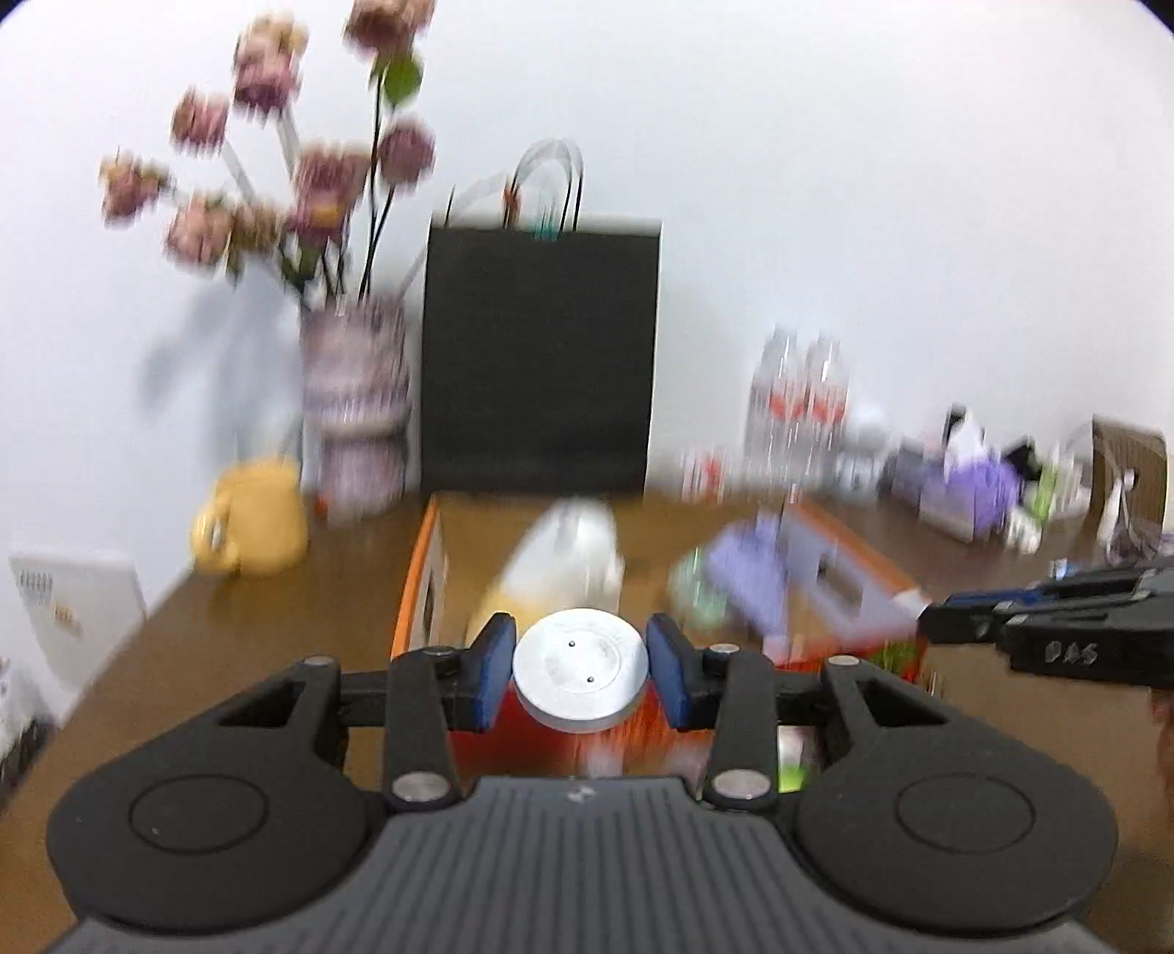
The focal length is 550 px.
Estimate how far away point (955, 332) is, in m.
0.734
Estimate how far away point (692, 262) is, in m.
0.663
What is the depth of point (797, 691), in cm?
9.3
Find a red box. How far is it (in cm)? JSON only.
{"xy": [842, 580], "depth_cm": 40.6}
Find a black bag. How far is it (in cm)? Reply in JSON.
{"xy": [541, 361], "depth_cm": 57.5}
